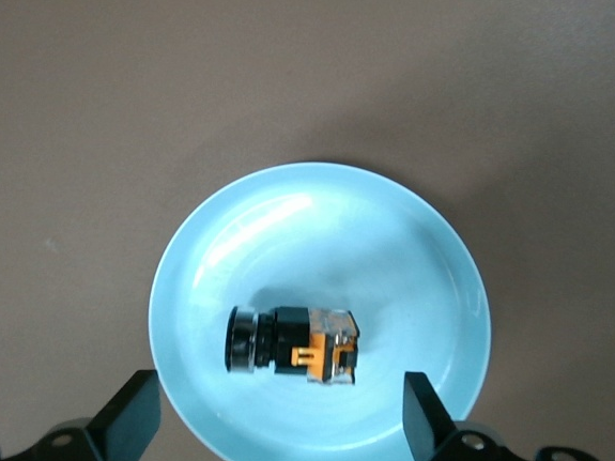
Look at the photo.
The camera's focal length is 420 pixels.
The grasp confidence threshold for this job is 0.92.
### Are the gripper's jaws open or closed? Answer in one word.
Open

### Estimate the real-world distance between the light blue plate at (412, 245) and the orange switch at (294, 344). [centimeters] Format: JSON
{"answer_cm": 8}

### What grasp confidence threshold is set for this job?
The grasp confidence threshold is 0.92.

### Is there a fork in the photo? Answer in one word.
No

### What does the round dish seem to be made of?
It seems to be made of smooth, shiny plastic.

